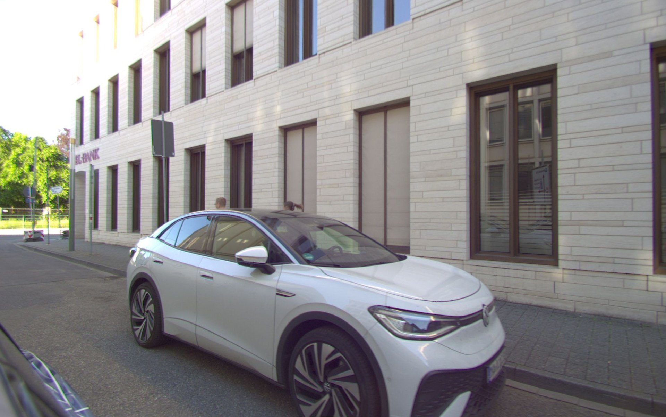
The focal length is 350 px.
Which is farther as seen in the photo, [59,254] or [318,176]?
[59,254]

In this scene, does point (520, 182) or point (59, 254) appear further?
point (59, 254)

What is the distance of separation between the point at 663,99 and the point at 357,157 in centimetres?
484

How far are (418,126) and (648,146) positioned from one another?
329 cm

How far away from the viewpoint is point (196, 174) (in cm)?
1225

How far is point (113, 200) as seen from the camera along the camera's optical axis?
54.8 feet

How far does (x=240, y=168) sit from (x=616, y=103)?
9.10m

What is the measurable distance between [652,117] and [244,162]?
935cm

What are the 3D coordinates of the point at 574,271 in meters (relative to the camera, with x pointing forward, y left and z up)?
(5.04, -3.59, -0.91)

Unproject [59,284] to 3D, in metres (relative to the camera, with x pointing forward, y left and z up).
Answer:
(7.68, 5.96, -1.67)

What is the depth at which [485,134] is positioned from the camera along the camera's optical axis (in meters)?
6.33

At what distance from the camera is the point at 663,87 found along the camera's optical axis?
457 cm

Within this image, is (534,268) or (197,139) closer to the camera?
(534,268)

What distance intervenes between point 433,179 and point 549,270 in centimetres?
230

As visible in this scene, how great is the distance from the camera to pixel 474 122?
20.1ft

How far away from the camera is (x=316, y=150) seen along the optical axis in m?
8.47

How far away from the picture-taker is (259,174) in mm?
9461

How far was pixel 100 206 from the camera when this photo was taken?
17139 millimetres

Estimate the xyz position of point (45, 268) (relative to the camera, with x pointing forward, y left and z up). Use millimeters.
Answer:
(10120, 8268, -1739)

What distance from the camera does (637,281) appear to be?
4.60 m

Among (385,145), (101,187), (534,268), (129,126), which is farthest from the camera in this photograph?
(101,187)

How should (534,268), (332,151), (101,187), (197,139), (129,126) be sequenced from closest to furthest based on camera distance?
(534,268) < (332,151) < (197,139) < (129,126) < (101,187)

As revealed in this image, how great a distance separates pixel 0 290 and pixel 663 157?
11.6m
